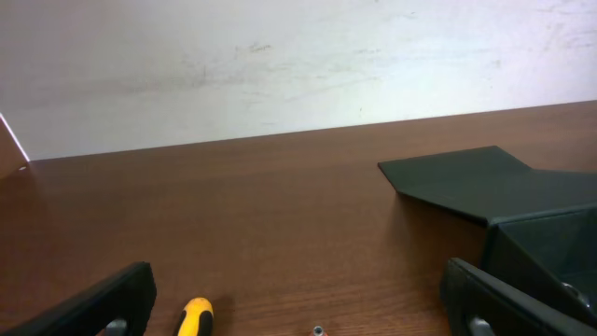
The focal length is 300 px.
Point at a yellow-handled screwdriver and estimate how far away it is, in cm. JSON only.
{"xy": [200, 316], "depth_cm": 24.3}
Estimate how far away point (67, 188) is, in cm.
51.3
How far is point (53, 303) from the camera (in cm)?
30.3
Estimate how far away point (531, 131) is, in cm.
55.0
